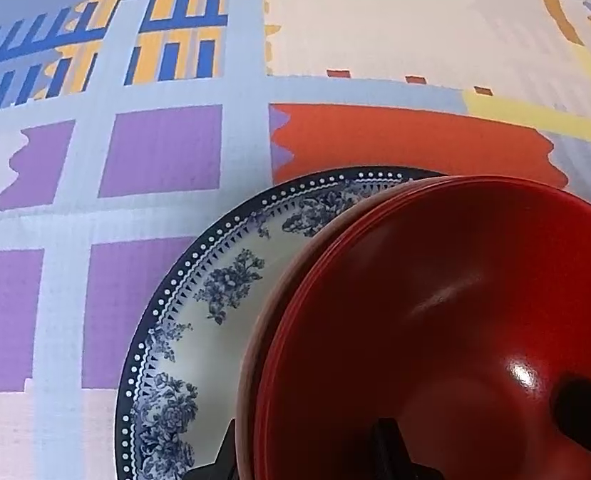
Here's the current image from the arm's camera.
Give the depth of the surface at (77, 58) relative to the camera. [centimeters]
24.1 centimeters
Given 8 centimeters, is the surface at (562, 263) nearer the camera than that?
Nope
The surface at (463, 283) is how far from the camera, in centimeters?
11.6 centimeters
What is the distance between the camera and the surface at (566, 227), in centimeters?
10.0 centimeters
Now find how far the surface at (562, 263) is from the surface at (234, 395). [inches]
4.3 inches
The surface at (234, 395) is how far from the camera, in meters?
0.136 meters
